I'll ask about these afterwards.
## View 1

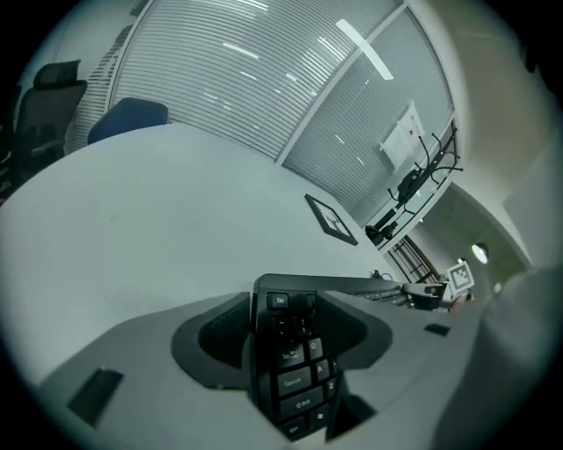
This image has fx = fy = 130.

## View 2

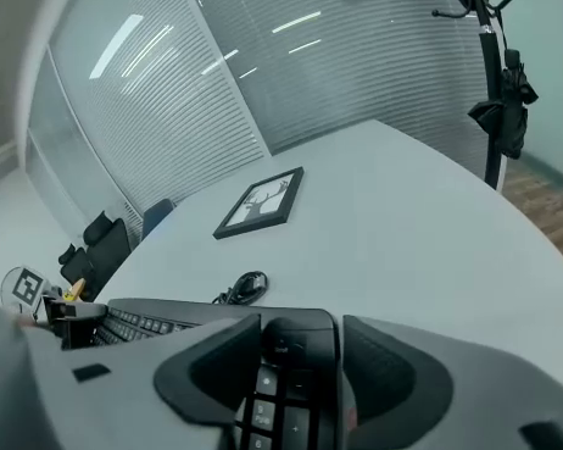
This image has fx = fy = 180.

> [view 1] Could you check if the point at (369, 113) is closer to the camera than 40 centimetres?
Nope
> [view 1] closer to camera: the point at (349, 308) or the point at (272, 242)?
The point at (349, 308), by the look of it.
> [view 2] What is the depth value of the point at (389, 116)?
Roughly 56.7 centimetres.
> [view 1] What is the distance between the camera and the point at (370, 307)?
Close to 6.5 centimetres.
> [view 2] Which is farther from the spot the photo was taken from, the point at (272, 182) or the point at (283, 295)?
Farther: the point at (272, 182)
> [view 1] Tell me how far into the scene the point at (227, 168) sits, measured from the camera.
It's 30.7 centimetres away.
